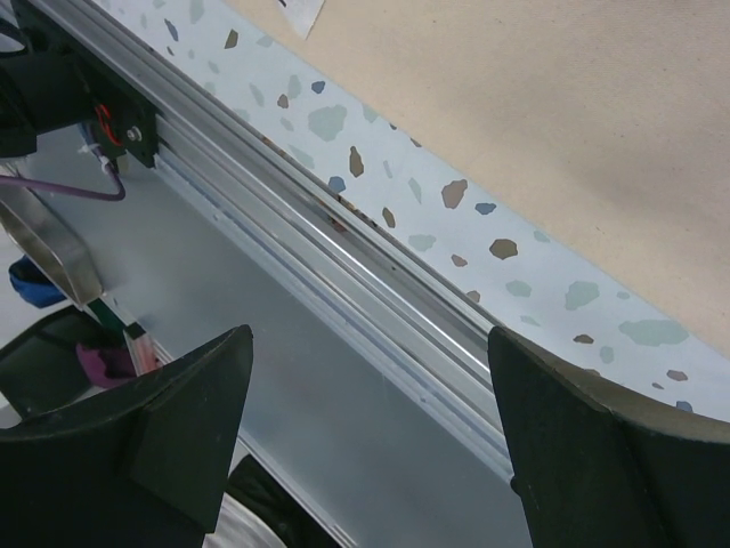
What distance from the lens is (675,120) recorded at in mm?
159

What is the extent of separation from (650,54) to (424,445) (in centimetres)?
32.9

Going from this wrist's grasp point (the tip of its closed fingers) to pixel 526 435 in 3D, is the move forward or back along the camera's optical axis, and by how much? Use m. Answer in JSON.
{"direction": "back", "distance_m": 0.037}

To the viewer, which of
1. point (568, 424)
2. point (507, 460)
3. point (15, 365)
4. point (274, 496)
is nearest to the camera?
point (568, 424)

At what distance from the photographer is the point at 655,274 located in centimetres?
19.3

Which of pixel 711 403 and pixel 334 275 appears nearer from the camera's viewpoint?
pixel 711 403

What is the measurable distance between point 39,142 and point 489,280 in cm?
67.3

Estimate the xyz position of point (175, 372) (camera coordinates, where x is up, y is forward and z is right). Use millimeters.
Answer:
(-21, 100, -45)

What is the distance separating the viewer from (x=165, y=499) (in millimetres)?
87

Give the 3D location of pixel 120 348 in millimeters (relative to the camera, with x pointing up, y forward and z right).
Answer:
(-278, 1830, -1044)

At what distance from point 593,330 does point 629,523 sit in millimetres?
177

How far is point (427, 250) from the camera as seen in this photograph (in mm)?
273

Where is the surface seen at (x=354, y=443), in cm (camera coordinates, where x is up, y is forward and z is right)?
(-17.3, 47.8, -2.1)

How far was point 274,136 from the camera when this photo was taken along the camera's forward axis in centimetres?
30.5

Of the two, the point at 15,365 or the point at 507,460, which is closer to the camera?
the point at 507,460

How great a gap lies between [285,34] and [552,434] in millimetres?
244

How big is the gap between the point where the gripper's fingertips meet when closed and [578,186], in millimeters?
116

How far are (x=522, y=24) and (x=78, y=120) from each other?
413 millimetres

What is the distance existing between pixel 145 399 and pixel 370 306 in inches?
9.99

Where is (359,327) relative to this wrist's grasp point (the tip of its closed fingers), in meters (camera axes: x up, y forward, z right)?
(-0.019, 0.208, -0.010)

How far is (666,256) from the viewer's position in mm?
186

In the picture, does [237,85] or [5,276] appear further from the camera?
[5,276]

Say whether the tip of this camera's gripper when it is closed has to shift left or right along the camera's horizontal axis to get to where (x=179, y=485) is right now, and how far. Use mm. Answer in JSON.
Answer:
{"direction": "left", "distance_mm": 39}

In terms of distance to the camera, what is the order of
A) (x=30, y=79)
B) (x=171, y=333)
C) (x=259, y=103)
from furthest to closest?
1. (x=171, y=333)
2. (x=30, y=79)
3. (x=259, y=103)

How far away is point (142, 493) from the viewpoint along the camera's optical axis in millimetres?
78

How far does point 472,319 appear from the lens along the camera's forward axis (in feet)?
0.930

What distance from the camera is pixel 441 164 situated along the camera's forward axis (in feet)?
0.767
